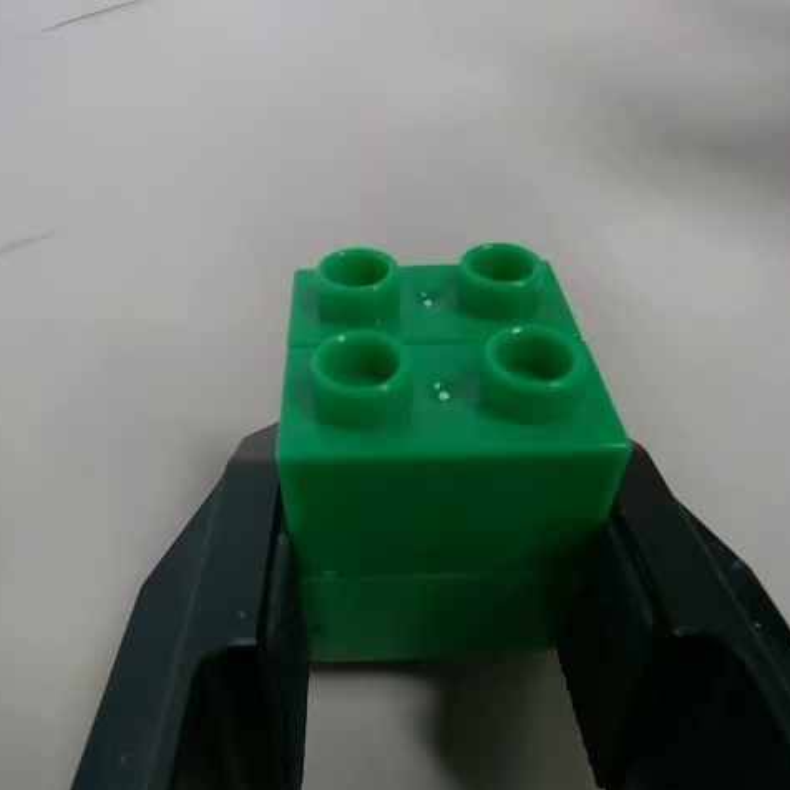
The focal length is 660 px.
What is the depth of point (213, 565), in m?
0.062
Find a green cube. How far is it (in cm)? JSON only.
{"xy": [453, 443], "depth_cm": 6.3}
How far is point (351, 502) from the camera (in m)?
0.066
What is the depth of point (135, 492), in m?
0.110
